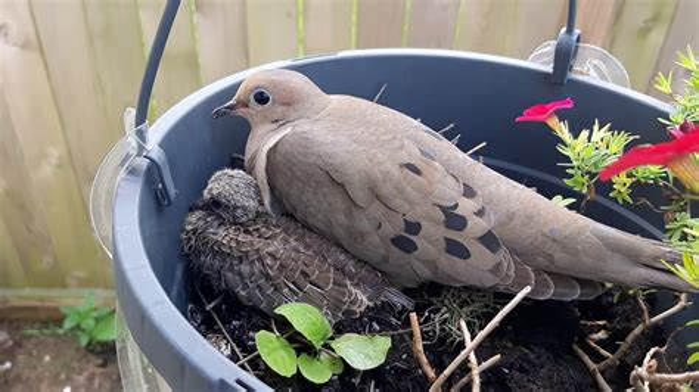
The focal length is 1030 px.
(1) Along the viewing direction, how far away is the baby bird in cm? Return JSON.
Solution: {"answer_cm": 50.7}
(2) If you measured the green plant at (x=317, y=347) with a tape, what would you get along its longest side in cm? Return JSON.
Solution: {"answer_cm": 5.9}
(3) Distance between the baby bird at (x=273, y=255) and the dried stick at (x=640, y=330) please
Give it in cm. Return JSON.
Solution: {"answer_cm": 17.9}
